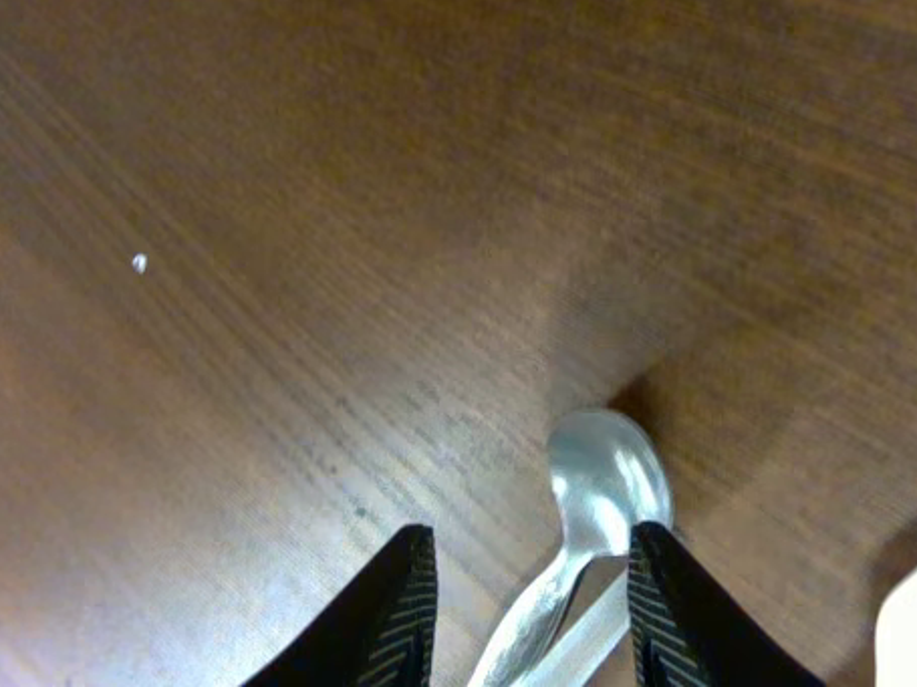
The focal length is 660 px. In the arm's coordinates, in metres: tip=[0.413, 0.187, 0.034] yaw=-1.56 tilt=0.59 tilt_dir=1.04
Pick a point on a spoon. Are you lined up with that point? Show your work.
Spoon: at (609, 486)
Spot straight below the gripper: (618, 481)
Offset right in the image ≈ -0.002 m
Offset up in the image ≈ -0.002 m
Image right, in the arm's axes = (cos(yaw), sin(yaw)) = (cos(-1.56), sin(-1.56)) = (0.011, -1.000)
Image up, in the arm's axes = (-sin(yaw), cos(yaw)) = (1.000, 0.011)
Move = offset right · image right + offset up · image up = -0.002 · (0.011, -1.000) + (-0.002) · (1.000, 0.011) = (-0.002, 0.002) m
New position = tip + move = (0.413, 0.187) + (-0.002, 0.002) = (0.411, 0.189) m
Length of the move = √((-0.002)² + 0.002²) = 0.003 m
Lined up (within 0.02 m)? 0.003 < 0.02, so yes
